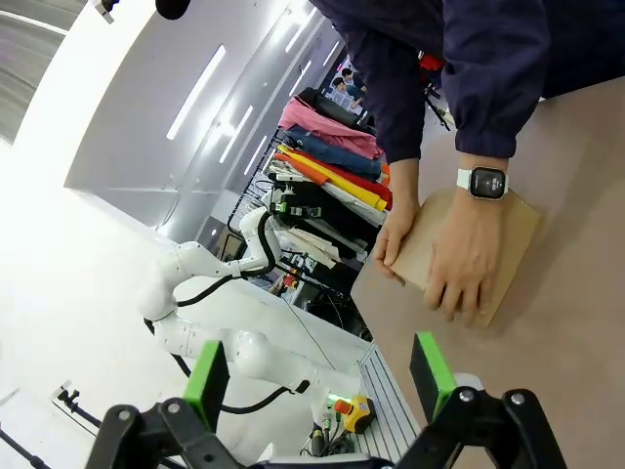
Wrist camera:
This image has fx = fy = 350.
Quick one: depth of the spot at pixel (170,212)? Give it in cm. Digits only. 444.9
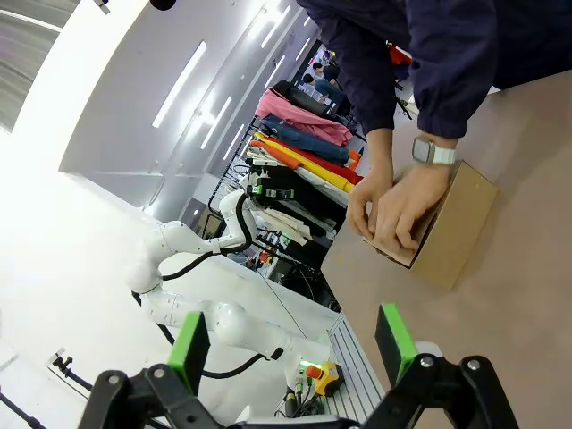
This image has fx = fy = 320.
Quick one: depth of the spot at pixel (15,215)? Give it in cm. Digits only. 182.8
